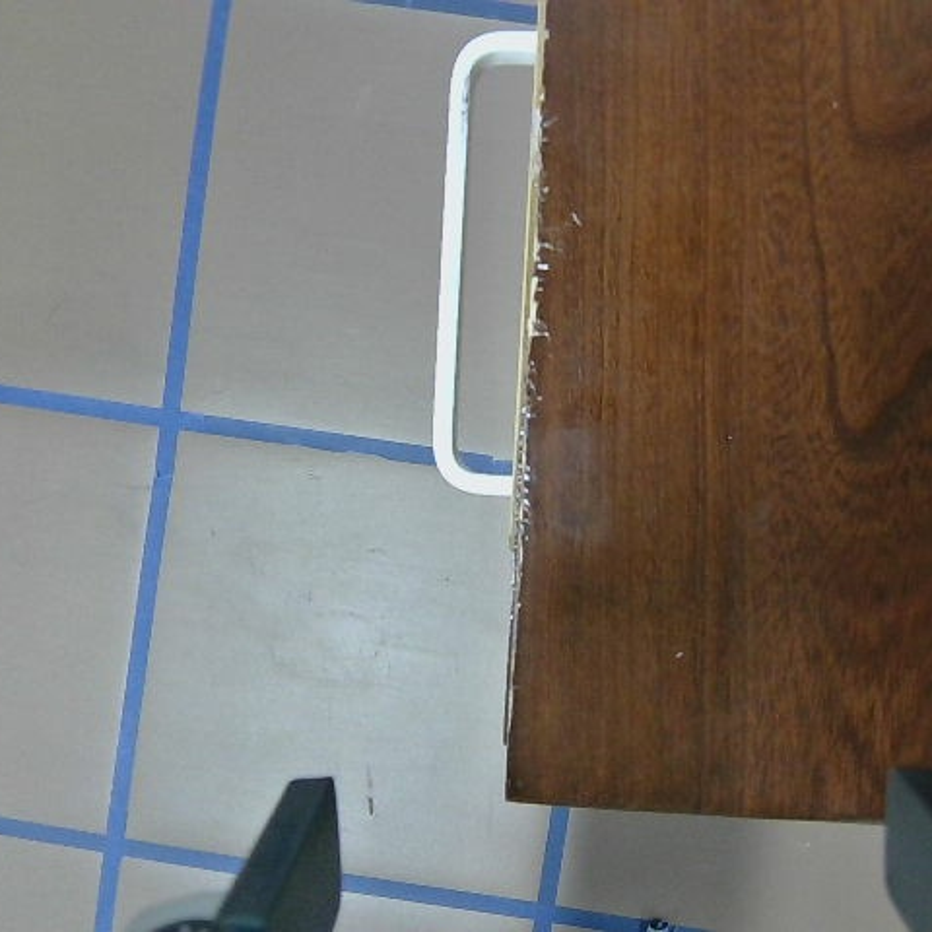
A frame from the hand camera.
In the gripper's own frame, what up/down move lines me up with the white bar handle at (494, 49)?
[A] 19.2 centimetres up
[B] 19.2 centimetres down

A

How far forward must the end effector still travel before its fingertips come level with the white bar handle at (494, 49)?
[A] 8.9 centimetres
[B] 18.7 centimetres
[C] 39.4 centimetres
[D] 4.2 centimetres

B

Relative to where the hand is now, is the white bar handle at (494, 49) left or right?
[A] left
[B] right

A

